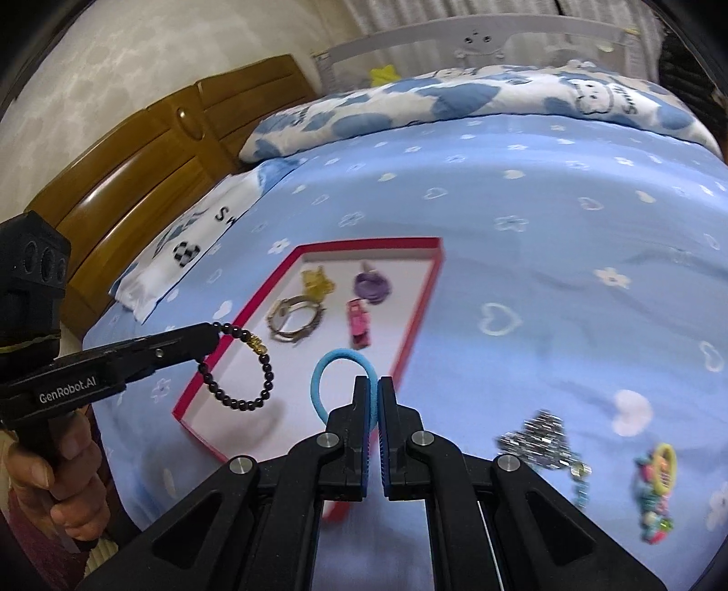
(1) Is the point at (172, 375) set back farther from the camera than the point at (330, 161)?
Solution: no
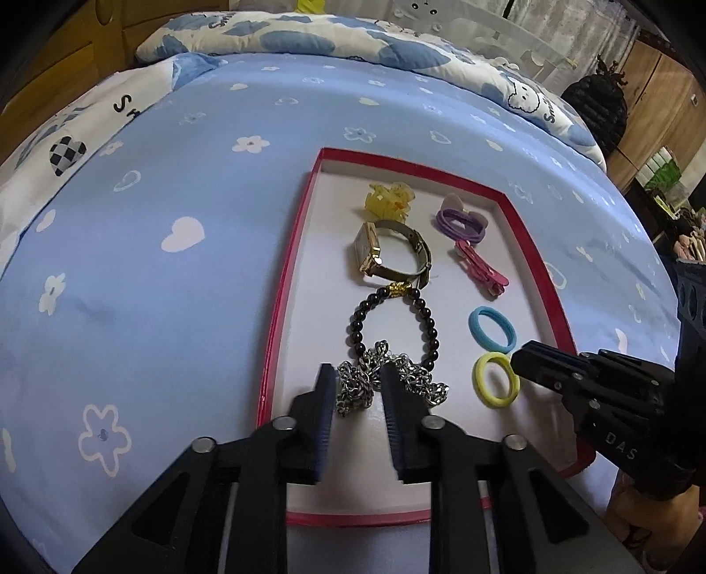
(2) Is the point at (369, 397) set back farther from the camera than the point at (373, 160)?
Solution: no
